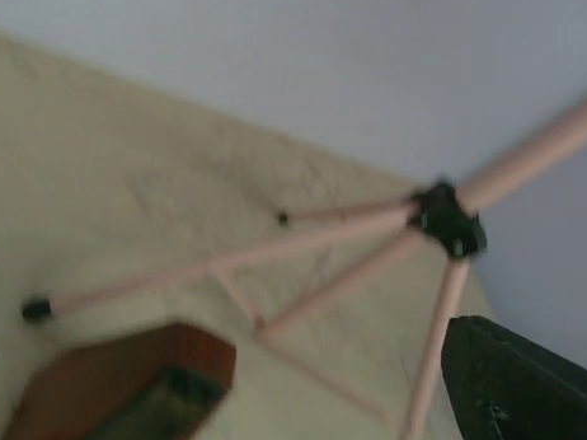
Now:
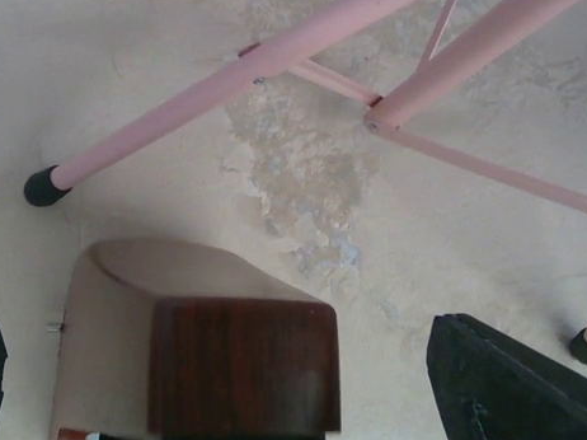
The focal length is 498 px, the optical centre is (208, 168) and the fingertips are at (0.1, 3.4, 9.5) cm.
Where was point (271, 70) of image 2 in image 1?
[199, 276]
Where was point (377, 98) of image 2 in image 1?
[261, 321]
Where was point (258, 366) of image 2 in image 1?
[208, 353]
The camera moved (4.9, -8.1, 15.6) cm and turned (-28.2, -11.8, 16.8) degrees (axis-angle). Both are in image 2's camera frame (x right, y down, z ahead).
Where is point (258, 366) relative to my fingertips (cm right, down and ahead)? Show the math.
In image 1: (208, 353)
Lens distortion: small
With the camera's turn undone = (208, 353) rotated by (28.2, 11.8, -16.8) degrees = (327, 81)
Parallax in y = 81 - 366 = -285 px
Pixels from centre = 81 - 168 = -87 px
Depth = (focal length * move down - pixels from centre * move ahead) / parallax = (498 * (-8.1) - (-87) * 15.6) / (-285) = (-4033.8 - (-1357.2)) / (-285) = -2676.6 / (-285) = 9.4 cm
Right of the camera = (x - centre x) * depth / focal length = (258 - 208) * 9.4 / 498 = 0.9 cm
Down from the camera = (y - centre y) * depth / focal length = (366 - 168) * 9.4 / 498 = 3.7 cm
Offset = (right, down, depth) - fingertips = (0.9, 3.7, 9.4) - (0.1, 3.4, 9.5) = (0.8, 0.3, -0.1) cm
If I closed now, would that point be between the fingertips? yes
